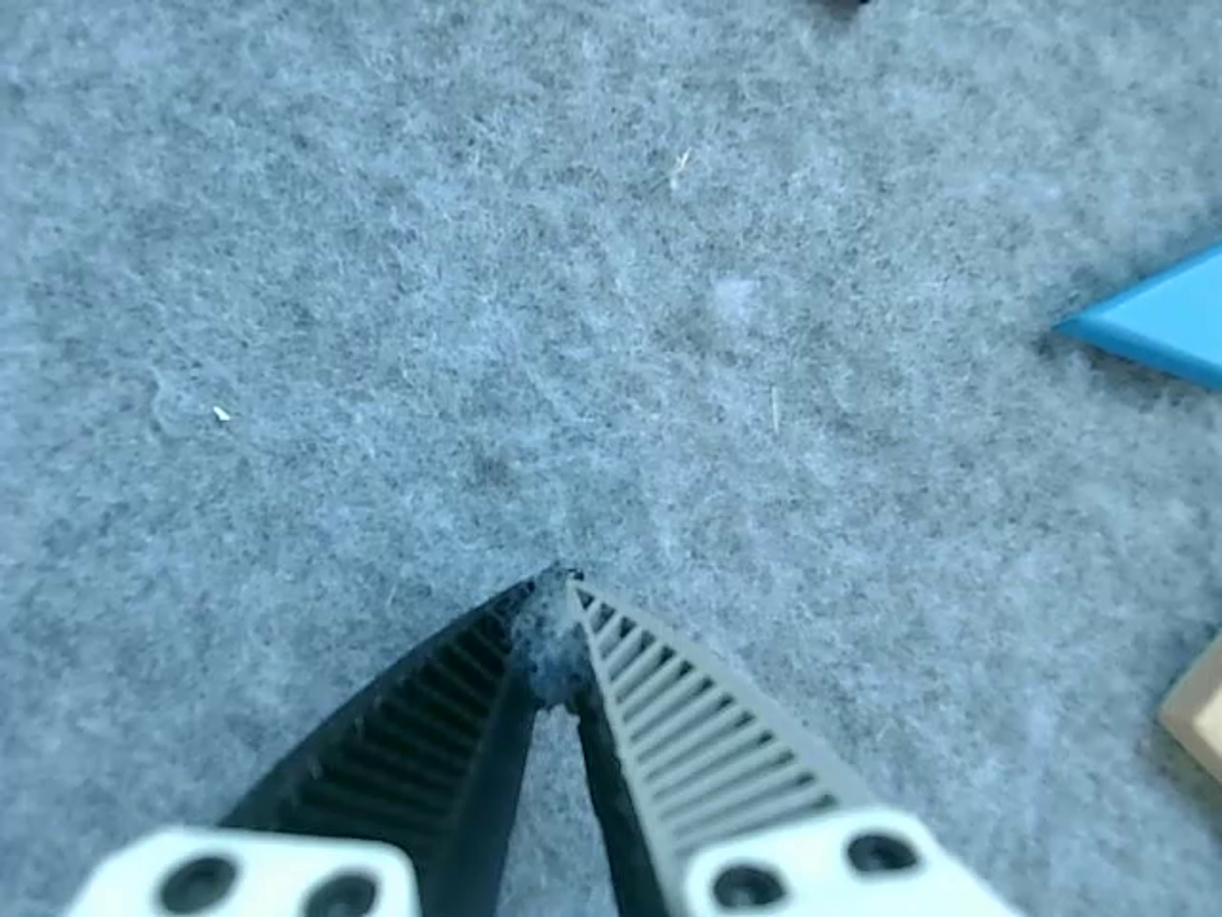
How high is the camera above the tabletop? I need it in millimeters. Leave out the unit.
131
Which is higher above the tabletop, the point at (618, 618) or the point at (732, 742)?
point at (732, 742)
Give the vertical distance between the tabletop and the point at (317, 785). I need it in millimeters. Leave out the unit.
43
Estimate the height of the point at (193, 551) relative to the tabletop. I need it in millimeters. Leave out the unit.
0
